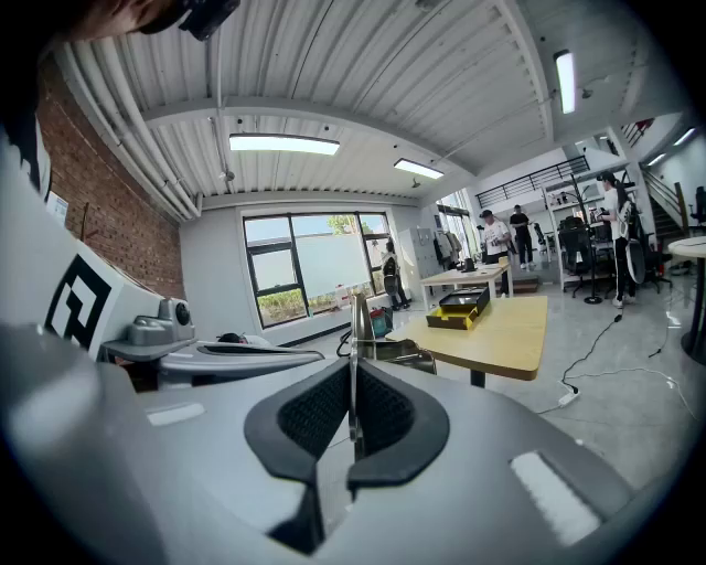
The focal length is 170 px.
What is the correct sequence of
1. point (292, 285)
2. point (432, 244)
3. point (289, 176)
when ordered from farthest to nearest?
point (432, 244), point (292, 285), point (289, 176)

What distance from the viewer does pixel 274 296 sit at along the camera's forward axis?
29.753 feet

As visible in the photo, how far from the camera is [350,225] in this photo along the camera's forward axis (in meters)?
11.553

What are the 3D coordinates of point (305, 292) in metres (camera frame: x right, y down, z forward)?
(-2.784, 0.916, 9.729)

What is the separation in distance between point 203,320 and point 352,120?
10673 millimetres

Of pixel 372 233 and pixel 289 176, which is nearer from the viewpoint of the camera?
pixel 289 176

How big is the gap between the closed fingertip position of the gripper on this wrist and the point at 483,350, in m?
1.768

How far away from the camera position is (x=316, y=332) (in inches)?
362.77

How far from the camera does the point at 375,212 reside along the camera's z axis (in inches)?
493.34

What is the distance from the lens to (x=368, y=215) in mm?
12270

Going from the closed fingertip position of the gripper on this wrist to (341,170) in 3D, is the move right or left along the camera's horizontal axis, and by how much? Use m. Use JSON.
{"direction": "left", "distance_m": 0.536}

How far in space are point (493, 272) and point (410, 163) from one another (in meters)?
5.622

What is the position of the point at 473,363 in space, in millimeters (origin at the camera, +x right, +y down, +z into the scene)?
(1048, 741, 1166)

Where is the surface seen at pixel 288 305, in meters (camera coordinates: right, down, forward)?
(-3.706, 1.612, 9.392)

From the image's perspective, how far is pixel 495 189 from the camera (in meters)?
13.366

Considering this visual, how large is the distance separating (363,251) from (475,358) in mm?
10947

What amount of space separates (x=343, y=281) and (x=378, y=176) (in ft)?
22.734

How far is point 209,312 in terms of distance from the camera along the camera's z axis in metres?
6.856

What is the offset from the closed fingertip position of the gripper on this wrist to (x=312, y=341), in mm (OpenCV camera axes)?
(-2152, 3475, 8685)

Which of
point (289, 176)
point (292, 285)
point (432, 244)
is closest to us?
point (289, 176)

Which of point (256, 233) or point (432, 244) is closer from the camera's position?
point (256, 233)

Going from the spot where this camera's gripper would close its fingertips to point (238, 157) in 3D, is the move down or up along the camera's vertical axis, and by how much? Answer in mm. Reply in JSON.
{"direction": "up", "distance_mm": 4737}

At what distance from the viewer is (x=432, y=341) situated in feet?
5.642

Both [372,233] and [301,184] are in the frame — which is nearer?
[301,184]

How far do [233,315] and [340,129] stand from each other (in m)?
9.615

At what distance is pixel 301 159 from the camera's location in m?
6.319

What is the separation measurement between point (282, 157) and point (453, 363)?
27.267ft
